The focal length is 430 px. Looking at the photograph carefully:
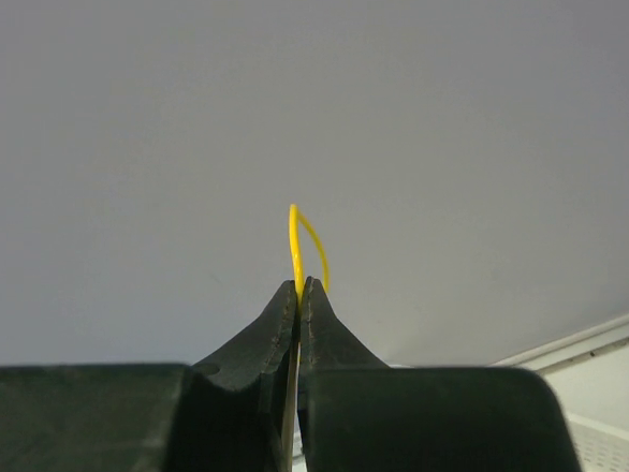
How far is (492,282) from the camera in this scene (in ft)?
1.497

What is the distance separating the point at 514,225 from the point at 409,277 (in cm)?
11.5

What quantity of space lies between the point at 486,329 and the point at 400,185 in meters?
0.247

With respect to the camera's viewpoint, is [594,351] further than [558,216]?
Yes

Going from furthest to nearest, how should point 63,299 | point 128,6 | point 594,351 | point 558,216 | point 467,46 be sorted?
point 594,351 > point 63,299 > point 558,216 > point 467,46 > point 128,6

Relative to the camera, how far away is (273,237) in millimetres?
399

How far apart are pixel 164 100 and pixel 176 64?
2.9 cm

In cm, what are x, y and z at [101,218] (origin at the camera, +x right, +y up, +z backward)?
(-18.8, 1.6, -37.3)

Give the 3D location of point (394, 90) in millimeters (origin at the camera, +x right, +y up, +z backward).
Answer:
(60, 110, -319)

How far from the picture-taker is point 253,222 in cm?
38.7

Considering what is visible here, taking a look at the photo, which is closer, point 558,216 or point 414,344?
point 558,216

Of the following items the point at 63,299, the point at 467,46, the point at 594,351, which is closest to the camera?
the point at 467,46

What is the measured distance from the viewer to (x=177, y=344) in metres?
0.488

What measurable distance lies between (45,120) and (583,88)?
0.412 m

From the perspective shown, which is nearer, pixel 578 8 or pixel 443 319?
pixel 578 8

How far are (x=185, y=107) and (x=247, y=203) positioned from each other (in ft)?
0.315

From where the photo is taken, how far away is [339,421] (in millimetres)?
31

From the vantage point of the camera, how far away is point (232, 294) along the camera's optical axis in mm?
444

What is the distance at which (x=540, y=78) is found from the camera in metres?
0.319

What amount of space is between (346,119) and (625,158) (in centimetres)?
25.3

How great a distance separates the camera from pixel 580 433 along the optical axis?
0.406m

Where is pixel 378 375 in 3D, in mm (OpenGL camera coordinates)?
(5, -11, -33)

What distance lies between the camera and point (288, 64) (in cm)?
30.3
